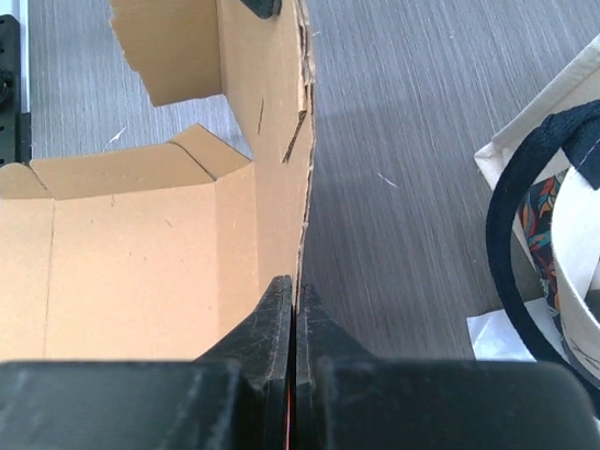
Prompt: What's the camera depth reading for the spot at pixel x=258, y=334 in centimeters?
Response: 9.4cm

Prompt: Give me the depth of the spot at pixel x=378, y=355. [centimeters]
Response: 38.6cm

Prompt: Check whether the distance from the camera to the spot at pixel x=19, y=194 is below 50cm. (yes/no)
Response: yes

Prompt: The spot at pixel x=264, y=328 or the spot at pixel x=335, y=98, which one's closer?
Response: the spot at pixel x=264, y=328

